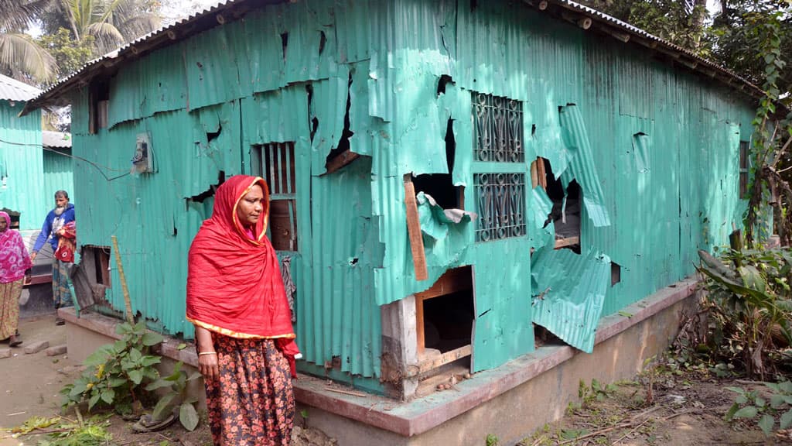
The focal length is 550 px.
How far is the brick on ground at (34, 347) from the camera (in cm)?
818.8
